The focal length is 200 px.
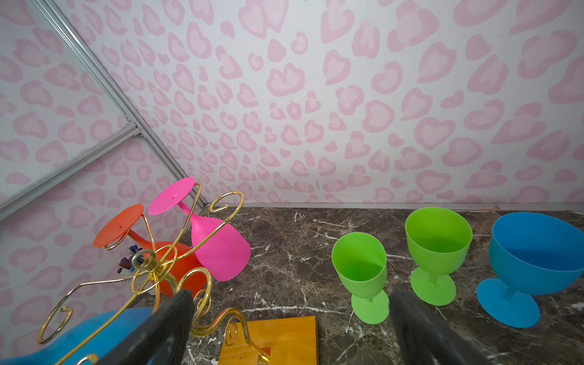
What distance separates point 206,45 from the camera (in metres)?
0.507

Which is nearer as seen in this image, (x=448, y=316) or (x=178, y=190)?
(x=178, y=190)

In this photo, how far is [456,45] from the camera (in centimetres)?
34.9

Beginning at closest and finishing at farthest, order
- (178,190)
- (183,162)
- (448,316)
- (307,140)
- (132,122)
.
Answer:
1. (178,190)
2. (448,316)
3. (307,140)
4. (132,122)
5. (183,162)

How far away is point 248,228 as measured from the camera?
716mm

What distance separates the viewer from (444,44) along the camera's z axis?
354mm

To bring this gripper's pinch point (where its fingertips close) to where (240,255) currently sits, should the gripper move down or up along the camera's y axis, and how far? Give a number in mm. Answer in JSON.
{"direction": "down", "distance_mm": 70}

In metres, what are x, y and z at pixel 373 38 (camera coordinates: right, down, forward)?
(0.157, -0.256, 0.383)

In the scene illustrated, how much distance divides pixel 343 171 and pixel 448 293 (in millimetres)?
339

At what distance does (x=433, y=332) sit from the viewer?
6.7 cm

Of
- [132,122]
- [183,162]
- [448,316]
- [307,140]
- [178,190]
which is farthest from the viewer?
[183,162]

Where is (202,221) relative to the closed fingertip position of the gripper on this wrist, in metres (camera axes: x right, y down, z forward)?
(-0.148, 0.009, 0.252)

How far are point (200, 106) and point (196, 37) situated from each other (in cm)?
17.6

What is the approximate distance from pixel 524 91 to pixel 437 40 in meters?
0.170

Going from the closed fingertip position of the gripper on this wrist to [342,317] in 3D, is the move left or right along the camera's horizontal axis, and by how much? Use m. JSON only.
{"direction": "right", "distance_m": 0.107}

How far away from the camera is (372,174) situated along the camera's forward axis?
1.850ft

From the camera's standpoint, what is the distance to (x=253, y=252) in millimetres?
632

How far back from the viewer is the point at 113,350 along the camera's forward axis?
0.201 ft

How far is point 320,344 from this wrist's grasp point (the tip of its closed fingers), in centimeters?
39.7

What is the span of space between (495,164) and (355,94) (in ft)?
1.086

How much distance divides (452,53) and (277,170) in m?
0.491

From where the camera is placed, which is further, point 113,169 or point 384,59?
point 113,169

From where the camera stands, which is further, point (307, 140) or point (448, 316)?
point (307, 140)

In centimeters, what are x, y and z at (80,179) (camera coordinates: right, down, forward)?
(-64.4, -1.1, 62.6)

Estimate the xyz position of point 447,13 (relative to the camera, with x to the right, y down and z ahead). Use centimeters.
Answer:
(25.4, -25.7, 33.0)

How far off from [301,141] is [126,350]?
549 millimetres

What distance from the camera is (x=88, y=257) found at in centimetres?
63.6
